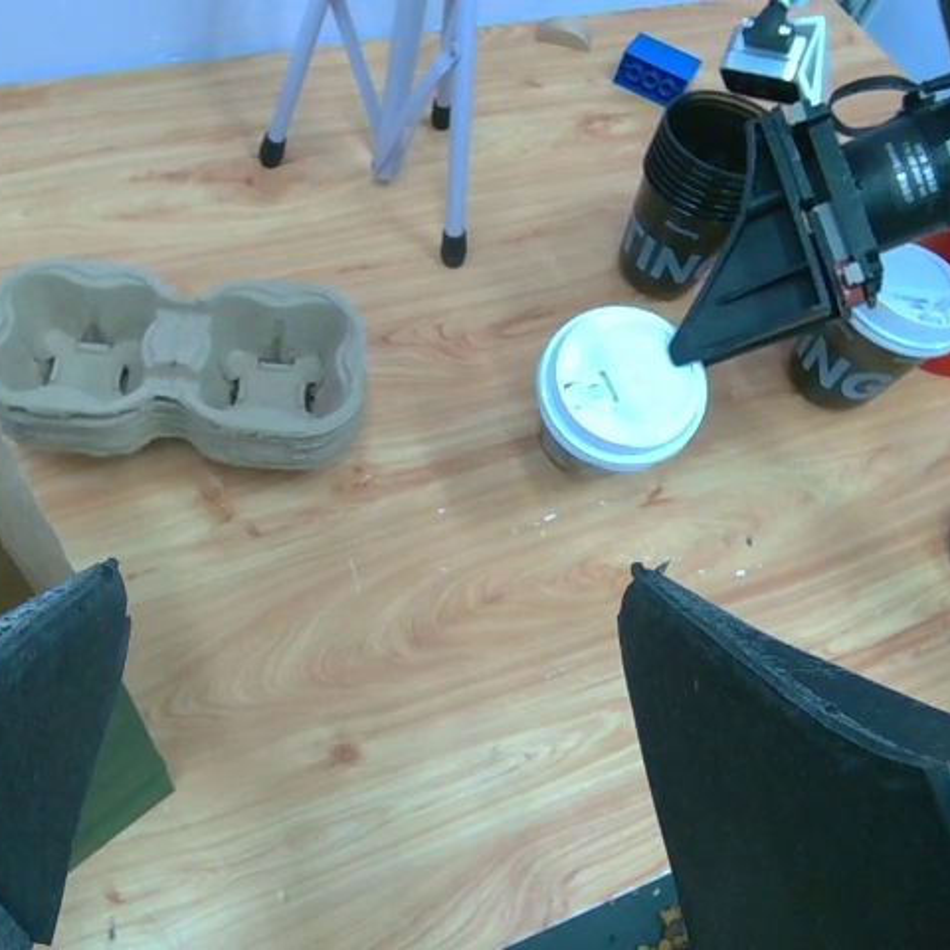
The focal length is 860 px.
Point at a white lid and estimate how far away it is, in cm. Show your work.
Location: (626, 400)
Edge pixels: (570, 323), (669, 456)
Span in the image = √((669 − 570)² + (456 − 323)²) = 166 px
Real span ≈ 8.7 cm
Distance from the camera = focal length × real span / span in the image = 860 × 8.7 / 166 = 45.1 cm
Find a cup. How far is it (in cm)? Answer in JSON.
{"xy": [852, 357], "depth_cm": 56.1}
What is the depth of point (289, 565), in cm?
50.9
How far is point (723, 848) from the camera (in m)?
0.106
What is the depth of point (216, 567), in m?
0.503
